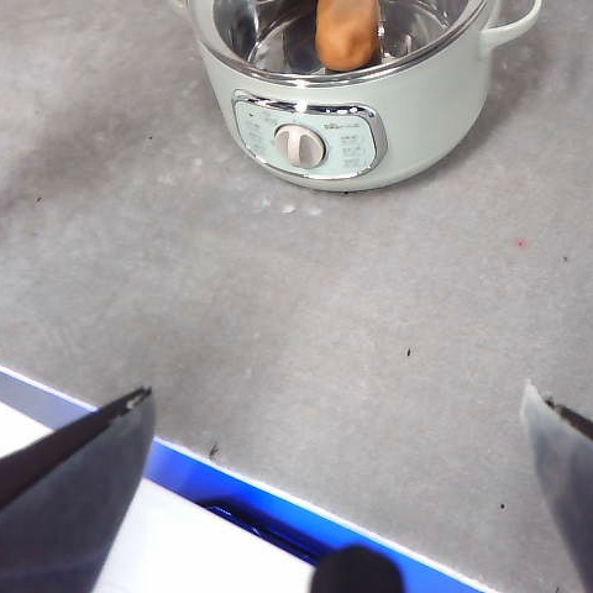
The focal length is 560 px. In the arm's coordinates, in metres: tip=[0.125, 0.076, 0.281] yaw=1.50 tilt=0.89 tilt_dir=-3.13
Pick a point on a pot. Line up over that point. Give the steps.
Pot: at (439, 111)
Where the gripper would land: (387, 536)
Offset right in the image: about 0.051 m
Offset up in the image: about 0.291 m
Image right, in the arm's axes = (cos(yaw), sin(yaw)) = (cos(1.50), sin(1.50)) = (0.071, 0.997)
Image up, in the arm's axes = (-sin(yaw), cos(yaw)) = (-0.997, 0.071)
Move = offset right * image right + offset up * image up = 0.051 * (0.071, 0.997) + 0.291 * (-0.997, 0.071) = (-0.287, 0.072) m
New position = tip + move = (0.125, 0.076) + (-0.287, 0.072) = (-0.162, 0.148) m
Distance to move = sqrt((-0.287)^2 + 0.072^2) = 0.296 m
Already lined up (within 0.02 m)? 0.296 >= 0.02, so no
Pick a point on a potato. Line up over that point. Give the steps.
Potato: at (346, 31)
Where the gripper would land: (387, 536)
Offset right in the image: about -0.020 m
Offset up in the image: about 0.369 m
Image right, in the arm's axes = (cos(yaw), sin(yaw)) = (cos(1.50), sin(1.50)) = (0.071, 0.997)
Image up, in the arm's axes = (-sin(yaw), cos(yaw)) = (-0.997, 0.071)
Move = offset right * image right + offset up * image up = -0.020 * (0.071, 0.997) + 0.369 * (-0.997, 0.071) = (-0.369, 0.006) m
New position = tip + move = (0.125, 0.076) + (-0.369, 0.006) = (-0.244, 0.082) m
Distance to move = sqrt((-0.369)^2 + 0.006^2) = 0.369 m
Already lined up (within 0.02 m)? 0.369 >= 0.02, so no
